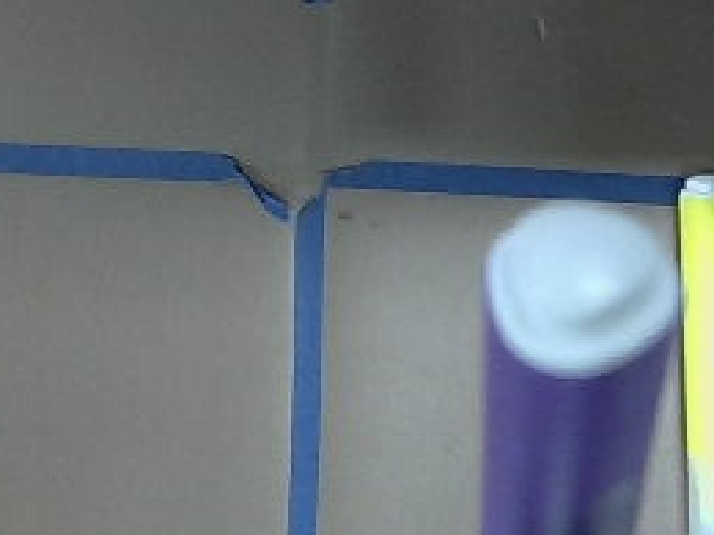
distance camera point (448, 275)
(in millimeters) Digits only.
430
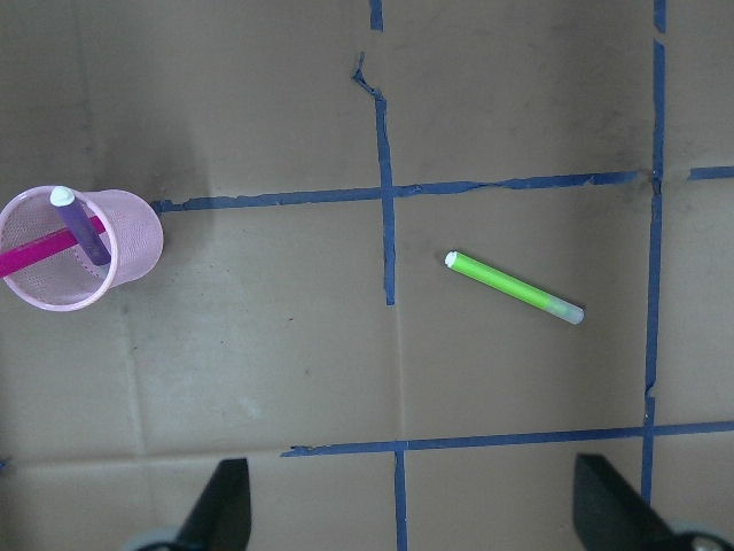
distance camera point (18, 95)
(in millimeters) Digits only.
451
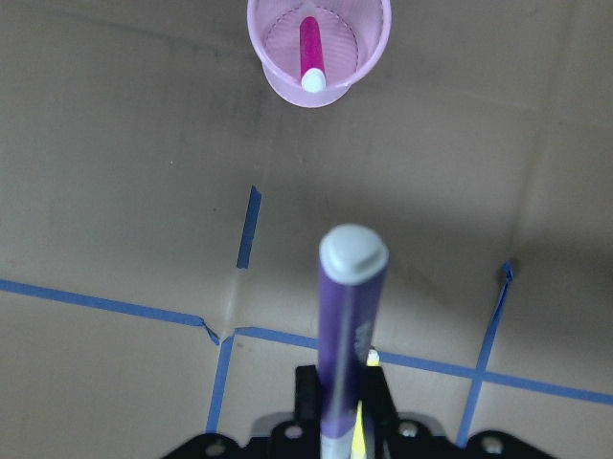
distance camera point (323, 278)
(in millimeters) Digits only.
105
